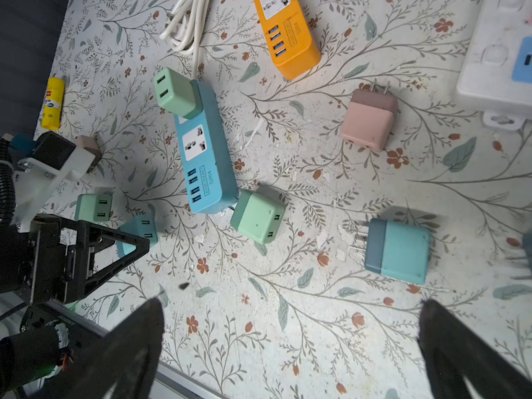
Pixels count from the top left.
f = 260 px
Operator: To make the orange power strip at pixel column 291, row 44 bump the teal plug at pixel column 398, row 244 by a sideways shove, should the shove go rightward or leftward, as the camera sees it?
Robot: Rightward
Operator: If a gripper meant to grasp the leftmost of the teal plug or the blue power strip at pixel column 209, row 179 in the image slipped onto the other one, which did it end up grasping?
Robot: The teal plug
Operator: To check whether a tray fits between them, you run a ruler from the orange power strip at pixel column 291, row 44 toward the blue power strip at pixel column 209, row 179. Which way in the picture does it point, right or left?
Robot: Left
